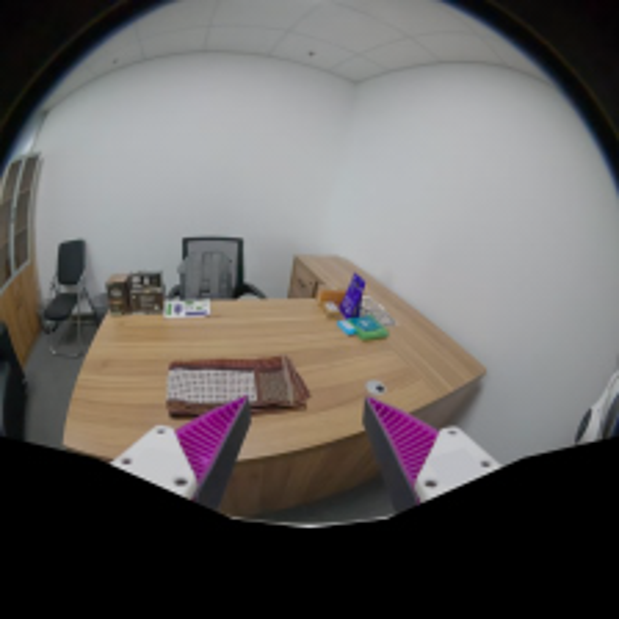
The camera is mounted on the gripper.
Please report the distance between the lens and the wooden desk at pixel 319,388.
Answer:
0.67 metres
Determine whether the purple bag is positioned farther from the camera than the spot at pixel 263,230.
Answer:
No
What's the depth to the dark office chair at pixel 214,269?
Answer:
1.32 metres
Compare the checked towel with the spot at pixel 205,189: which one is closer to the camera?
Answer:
The checked towel
